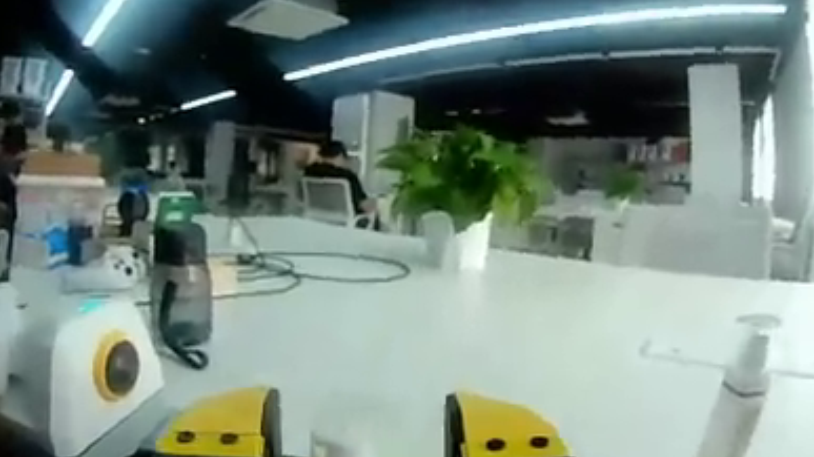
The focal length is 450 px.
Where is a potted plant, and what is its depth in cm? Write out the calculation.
Position in the image: (463, 173)
Edge pixels: (420, 219), (517, 148)
Span in pixels = √((517 - 420)² + (219 - 148)²) = 120 px
True span ≈ 25.9 cm
Depth = focal length × true span / span in pixels = 450 × 25.9 / 120 = 97.1 cm
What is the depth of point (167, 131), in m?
5.376
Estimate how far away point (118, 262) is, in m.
0.639
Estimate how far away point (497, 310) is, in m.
0.671
